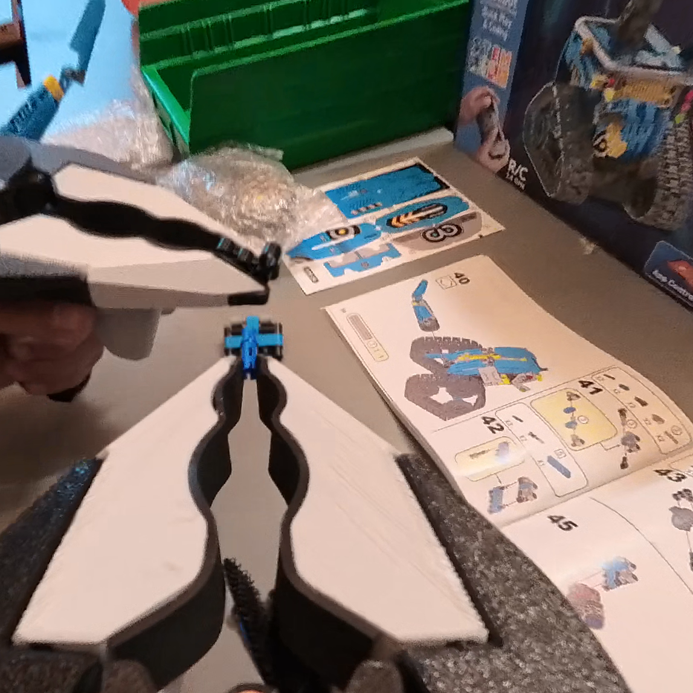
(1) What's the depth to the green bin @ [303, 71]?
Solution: Maybe 42.9 cm.
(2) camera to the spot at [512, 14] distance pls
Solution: Approximately 40.7 cm.
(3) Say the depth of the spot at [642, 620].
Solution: It's 21.3 cm away.
